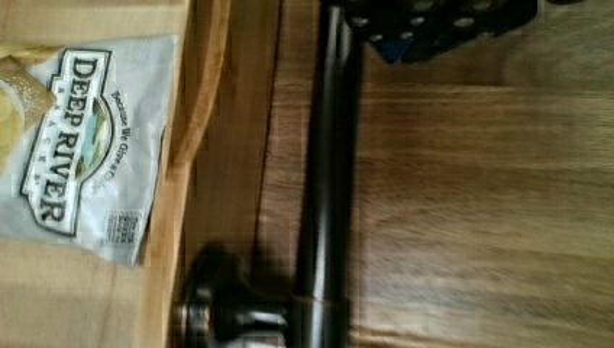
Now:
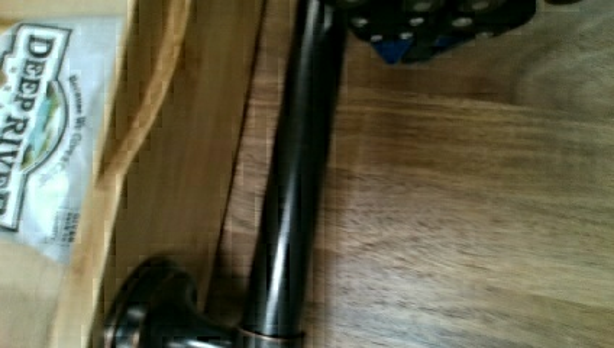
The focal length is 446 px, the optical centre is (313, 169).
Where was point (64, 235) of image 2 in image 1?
[117, 237]
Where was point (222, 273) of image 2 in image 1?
[258, 261]
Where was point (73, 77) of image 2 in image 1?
[116, 93]
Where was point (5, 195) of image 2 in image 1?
[62, 203]
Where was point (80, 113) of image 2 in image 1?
[125, 125]
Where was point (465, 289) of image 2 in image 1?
[472, 252]
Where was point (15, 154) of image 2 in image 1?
[68, 166]
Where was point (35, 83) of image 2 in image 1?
[82, 101]
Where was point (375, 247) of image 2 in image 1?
[388, 222]
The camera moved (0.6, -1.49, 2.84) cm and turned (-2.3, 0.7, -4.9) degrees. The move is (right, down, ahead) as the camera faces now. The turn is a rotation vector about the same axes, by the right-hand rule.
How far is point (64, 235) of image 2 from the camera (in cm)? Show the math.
Same point in image 1: (117, 237)
Lens distortion: small
Without the rotation = (117, 237) rotated by (2.3, -0.7, 4.9) degrees = (107, 202)
Shift in x = 107 - 64 = 43 px
Pixels from centre = 107 - 313 = -206 px
Depth = (focal length * move right - pixels from centre * move ahead) / shift = (446 * 0.6 - (-206) * 2.84) / 43 = (267.6 - (-585.04)) / 43 = 852.64 / 43 = 19.8 cm
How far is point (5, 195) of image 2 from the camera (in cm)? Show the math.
Same point in image 1: (62, 203)
Lens distortion: small
Without the rotation = (62, 203) rotated by (2.3, -0.7, 4.9) degrees = (54, 163)
Shift in x = 54 - 5 = 49 px
Pixels from centre = 54 - 313 = -259 px
Depth = (focal length * move right - pixels from centre * move ahead) / shift = (446 * 0.6 - (-259) * 2.84) / 49 = (267.6 - (-735.56)) / 49 = 1003.16 / 49 = 20.5 cm
